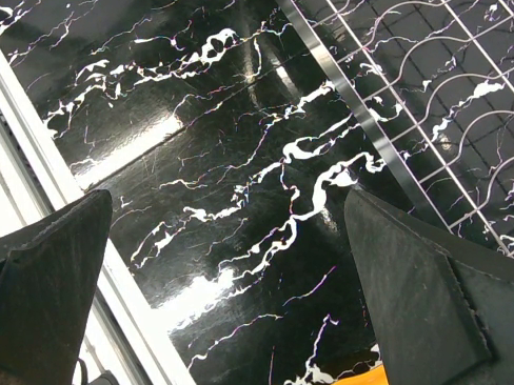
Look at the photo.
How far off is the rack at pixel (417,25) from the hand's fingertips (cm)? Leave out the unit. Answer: 33.2
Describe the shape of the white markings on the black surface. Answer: They are irregular, jagged, branching veins.
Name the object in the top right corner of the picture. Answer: It is a metal wire rack with wavy wires.
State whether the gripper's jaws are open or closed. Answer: Open
